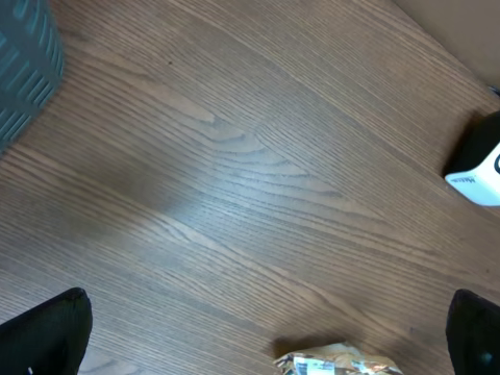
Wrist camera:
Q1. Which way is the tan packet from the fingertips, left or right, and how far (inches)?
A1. 3.4 to the right

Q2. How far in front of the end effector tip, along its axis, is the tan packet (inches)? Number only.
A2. 8.5

